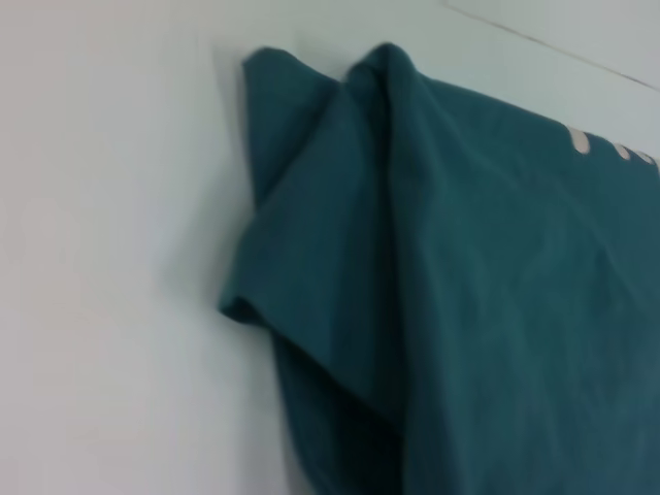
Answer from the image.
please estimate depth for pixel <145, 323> ~196 millimetres.
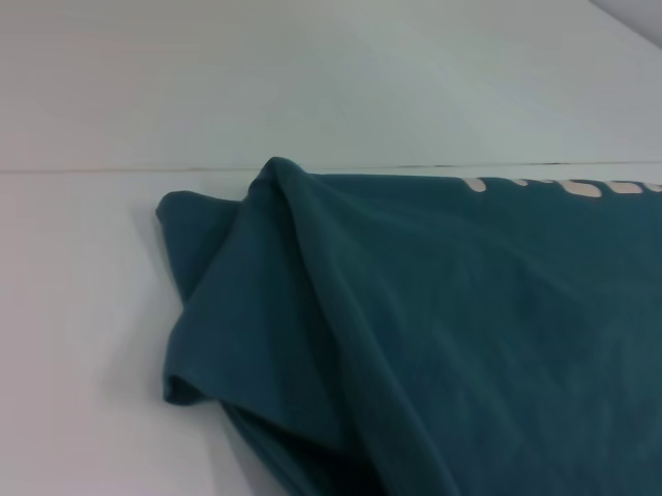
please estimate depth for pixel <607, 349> ~332 millimetres.
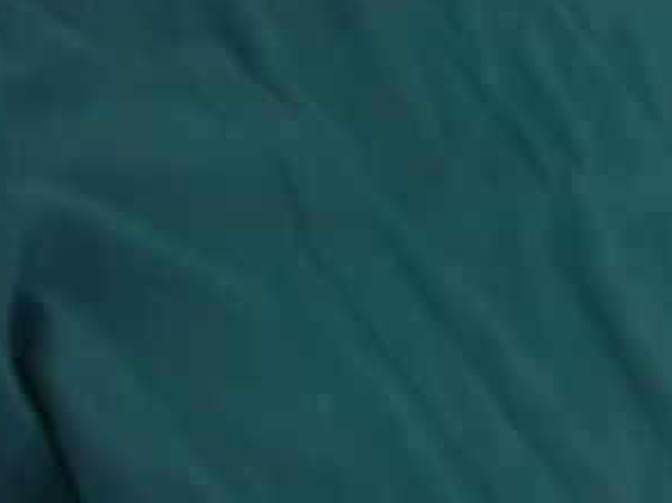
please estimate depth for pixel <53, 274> ~256 millimetres.
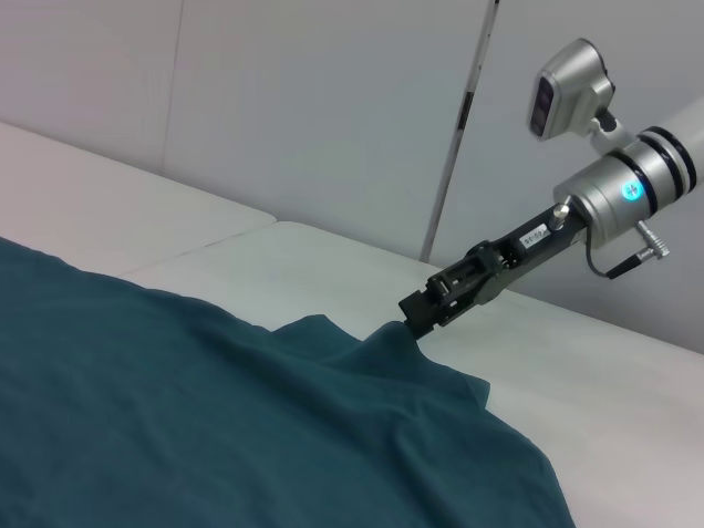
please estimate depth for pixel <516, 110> ~764 millimetres.
